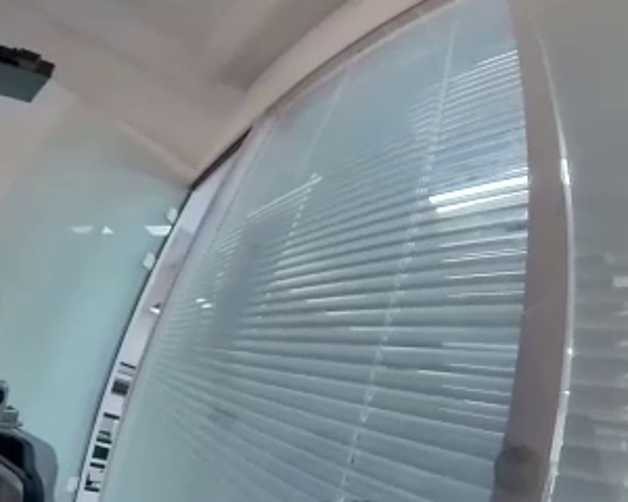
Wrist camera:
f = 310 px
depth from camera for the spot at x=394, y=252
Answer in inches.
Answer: 14.3 in.
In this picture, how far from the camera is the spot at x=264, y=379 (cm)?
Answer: 41.8 cm.
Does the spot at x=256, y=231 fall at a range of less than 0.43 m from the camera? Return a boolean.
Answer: False
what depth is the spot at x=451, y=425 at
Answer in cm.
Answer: 19.2 cm.
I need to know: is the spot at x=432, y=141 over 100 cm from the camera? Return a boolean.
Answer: False
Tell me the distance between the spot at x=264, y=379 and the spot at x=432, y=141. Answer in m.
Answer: 0.405 m.
